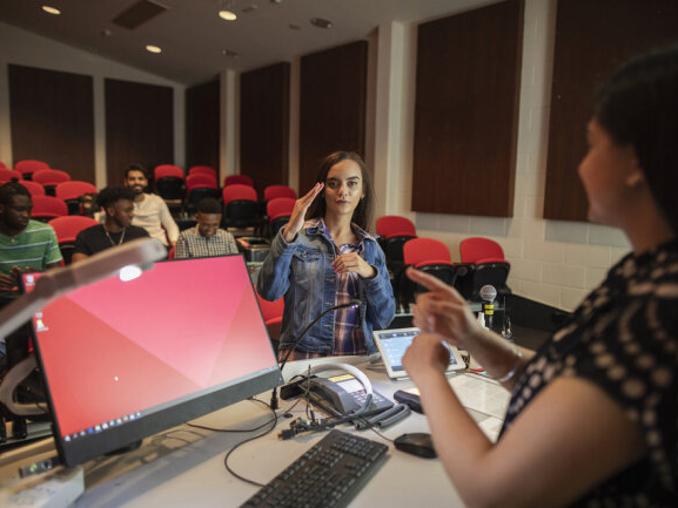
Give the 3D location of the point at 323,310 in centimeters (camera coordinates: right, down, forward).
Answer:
(-6, 23, 187)

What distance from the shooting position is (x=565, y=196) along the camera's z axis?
15.3 ft

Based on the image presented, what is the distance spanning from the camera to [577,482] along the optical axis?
1.78ft

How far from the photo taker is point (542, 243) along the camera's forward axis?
4912mm

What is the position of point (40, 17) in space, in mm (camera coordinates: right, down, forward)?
(-5194, -4132, 8189)

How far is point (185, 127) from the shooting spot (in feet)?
35.3

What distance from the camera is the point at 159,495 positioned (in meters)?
0.93

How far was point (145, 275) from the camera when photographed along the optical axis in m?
1.02

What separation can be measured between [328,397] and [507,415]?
66cm

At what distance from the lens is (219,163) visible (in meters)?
9.59

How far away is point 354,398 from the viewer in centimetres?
132

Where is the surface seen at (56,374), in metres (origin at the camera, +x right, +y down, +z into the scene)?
(-0.51, 0.22, 0.85)

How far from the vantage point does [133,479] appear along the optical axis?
98 centimetres

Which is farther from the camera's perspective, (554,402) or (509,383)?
(509,383)

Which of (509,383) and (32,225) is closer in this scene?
(509,383)

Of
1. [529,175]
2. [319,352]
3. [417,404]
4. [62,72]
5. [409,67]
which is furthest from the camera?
[62,72]

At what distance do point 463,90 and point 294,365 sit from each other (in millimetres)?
4720

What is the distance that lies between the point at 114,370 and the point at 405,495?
0.63 metres

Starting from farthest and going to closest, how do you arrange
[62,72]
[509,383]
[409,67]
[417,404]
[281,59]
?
[62,72]
[281,59]
[409,67]
[417,404]
[509,383]

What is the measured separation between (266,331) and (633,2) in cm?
475

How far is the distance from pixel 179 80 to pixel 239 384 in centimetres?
1058

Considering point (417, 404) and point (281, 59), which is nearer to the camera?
point (417, 404)

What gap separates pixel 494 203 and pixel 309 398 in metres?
4.37
